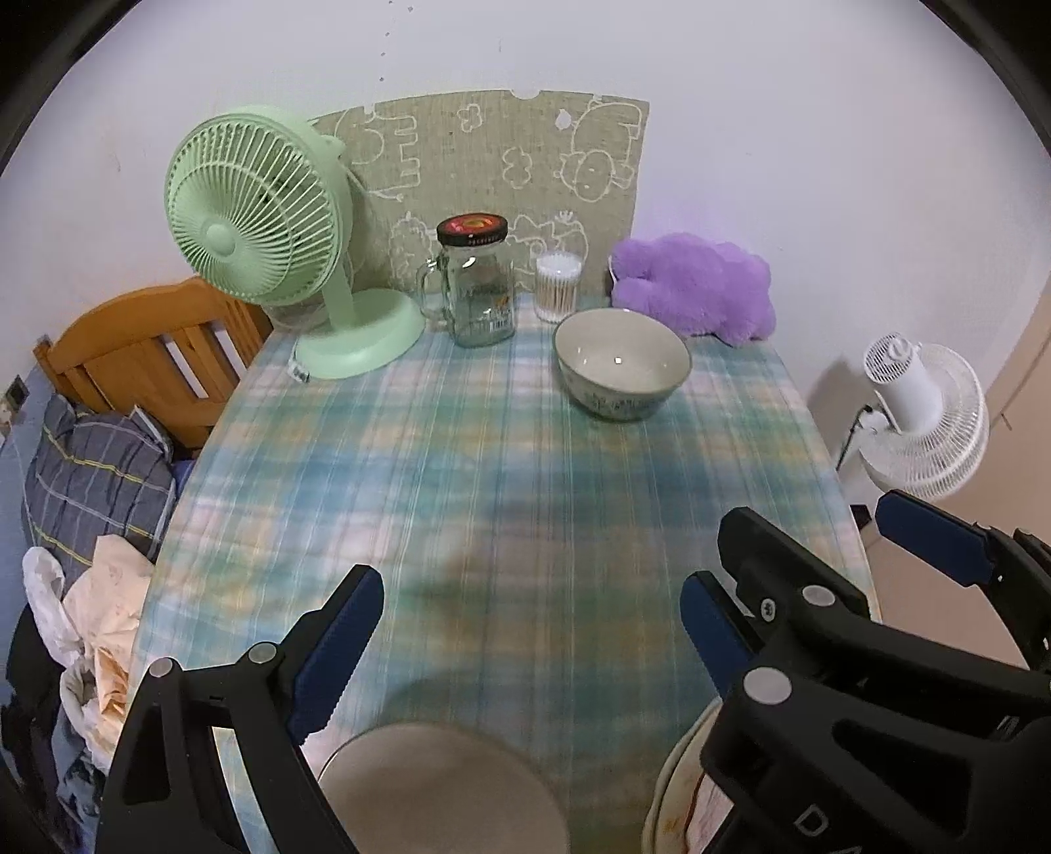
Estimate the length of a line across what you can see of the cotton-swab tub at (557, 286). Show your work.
Physical span: about 5.0 cm
Edge pixels: (534, 284), (577, 289)
Span in pixels = sqrt((577 - 534)^2 + (289 - 284)^2) = 43 px
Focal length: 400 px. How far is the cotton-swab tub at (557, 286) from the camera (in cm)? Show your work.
Depth = focal length * physical span / span in pixels = 400 * 5.0 / 43 = 46.5 cm
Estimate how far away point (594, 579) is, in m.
0.289
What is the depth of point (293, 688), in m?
0.063
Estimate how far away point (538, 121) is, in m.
0.339
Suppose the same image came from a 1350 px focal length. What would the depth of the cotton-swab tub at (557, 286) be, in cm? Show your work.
Depth = focal length * physical span / span in pixels = 1350 * 5.0 / 43 = 157.0 cm
